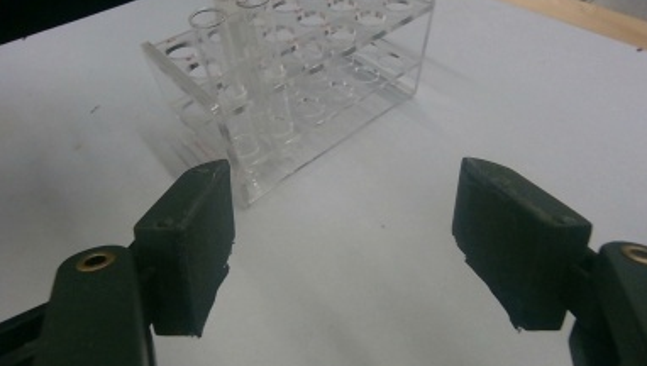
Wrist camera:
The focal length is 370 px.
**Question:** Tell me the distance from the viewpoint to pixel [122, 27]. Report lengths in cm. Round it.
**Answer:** Close to 35 cm.

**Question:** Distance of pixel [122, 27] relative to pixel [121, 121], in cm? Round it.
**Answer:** Roughly 14 cm.

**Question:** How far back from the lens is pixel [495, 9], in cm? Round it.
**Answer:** It's about 36 cm away.

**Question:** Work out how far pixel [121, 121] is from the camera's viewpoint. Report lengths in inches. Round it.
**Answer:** Pixel [121, 121] sits about 11 in away.

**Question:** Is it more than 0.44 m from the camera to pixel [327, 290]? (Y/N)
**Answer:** N

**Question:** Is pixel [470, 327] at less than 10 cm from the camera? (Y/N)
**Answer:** N

